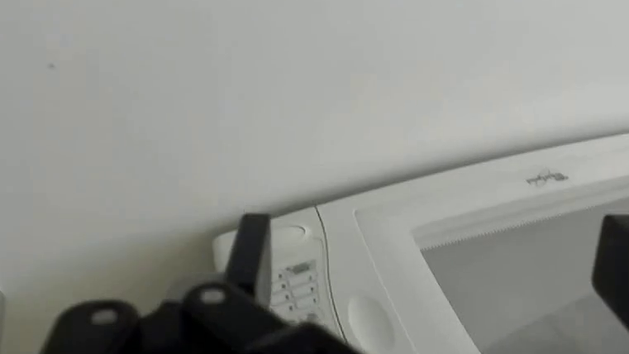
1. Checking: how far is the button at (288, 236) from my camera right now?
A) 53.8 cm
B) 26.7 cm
A
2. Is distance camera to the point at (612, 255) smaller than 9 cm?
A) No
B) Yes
A
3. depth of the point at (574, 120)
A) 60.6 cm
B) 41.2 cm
A
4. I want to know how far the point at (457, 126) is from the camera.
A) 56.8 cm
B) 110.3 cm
A
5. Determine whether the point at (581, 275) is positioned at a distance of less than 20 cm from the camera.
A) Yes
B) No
B
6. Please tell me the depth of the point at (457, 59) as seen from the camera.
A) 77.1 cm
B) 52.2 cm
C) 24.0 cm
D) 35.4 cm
B
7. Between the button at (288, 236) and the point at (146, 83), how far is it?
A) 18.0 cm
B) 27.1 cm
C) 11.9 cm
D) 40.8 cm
A
